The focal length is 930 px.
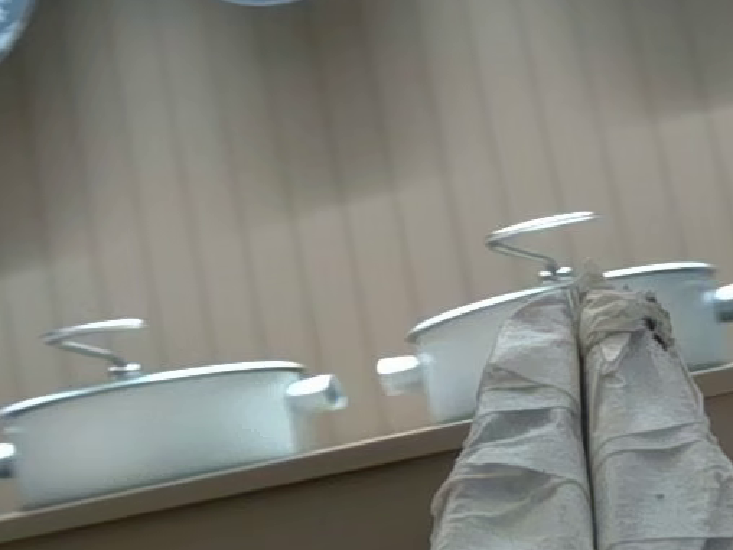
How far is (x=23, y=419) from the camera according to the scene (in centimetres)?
98.2

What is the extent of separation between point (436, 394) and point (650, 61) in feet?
2.039

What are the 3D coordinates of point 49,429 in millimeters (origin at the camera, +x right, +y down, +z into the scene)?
(-312, 157, 970)

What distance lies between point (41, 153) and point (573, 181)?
30.46 inches

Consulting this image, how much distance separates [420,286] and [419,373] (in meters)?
0.329

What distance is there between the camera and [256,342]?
4.369 feet

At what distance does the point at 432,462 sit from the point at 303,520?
0.093 metres

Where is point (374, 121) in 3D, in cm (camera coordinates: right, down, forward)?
(1.7, -21.1, 134.3)

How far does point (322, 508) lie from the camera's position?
59.4 centimetres

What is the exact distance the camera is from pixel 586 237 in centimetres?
124.5

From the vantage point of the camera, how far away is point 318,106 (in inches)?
53.76

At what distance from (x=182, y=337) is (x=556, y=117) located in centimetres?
60.6

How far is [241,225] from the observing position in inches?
53.68

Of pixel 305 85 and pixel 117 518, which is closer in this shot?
pixel 117 518

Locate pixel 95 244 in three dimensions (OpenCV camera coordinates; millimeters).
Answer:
(-380, -38, 1409)

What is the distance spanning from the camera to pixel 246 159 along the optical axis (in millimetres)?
1377

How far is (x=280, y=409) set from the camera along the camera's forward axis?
1019 mm

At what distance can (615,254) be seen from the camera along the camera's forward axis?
1210 mm

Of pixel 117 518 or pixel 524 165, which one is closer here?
pixel 117 518

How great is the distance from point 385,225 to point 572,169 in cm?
26.9
